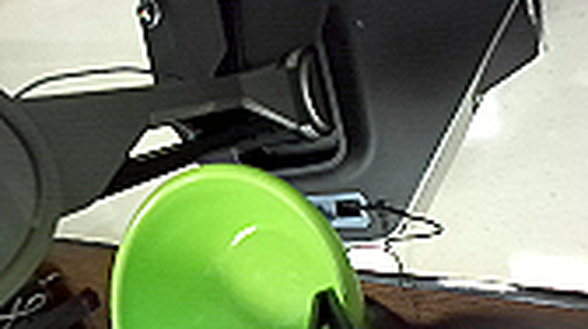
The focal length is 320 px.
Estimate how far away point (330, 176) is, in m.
0.474
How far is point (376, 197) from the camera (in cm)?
44.6
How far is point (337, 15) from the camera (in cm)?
43.1
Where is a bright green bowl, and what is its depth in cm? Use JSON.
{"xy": [232, 253], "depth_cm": 19.0}
